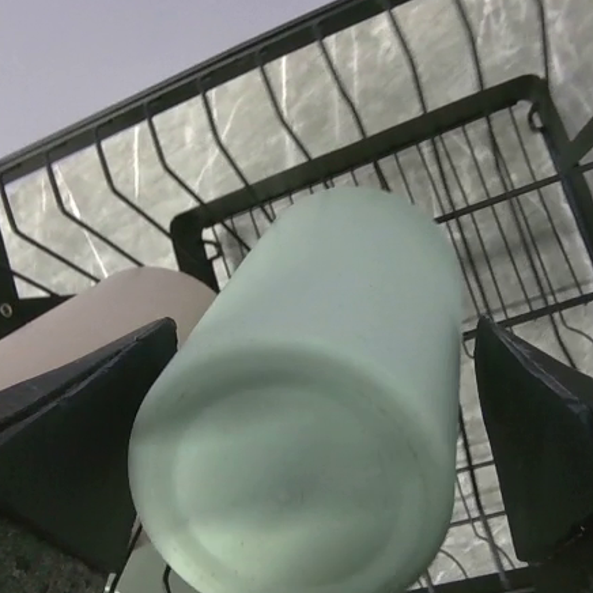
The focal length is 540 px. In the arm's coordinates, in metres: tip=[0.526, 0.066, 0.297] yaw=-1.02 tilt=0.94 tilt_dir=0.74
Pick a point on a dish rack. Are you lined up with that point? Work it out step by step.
Dish rack: at (426, 93)
Going straight down, the gripper lands at: (322, 333)
Gap right in the picture ≈ 0.000 m
Gap up in the picture ≈ 0.168 m
Picture right, in the arm's axes = (cos(yaw), sin(yaw)) = (cos(-1.02), sin(-1.02)) = (0.523, -0.852)
Picture up, in the arm's axes = (-sin(yaw), cos(yaw)) = (0.852, 0.523)
Move = gap right × picture right + gap up × picture up = 0.000 × (0.523, -0.852) + 0.168 × (0.852, 0.523) = (0.143, 0.088) m
Target = tip + move = (0.526, 0.066) + (0.143, 0.088) = (0.669, 0.154) m
Length of the move = √(0.143² + 0.088²) = 0.168 m
Lined up (within 0.02 m)? 0.168 ≥ 0.02, so no
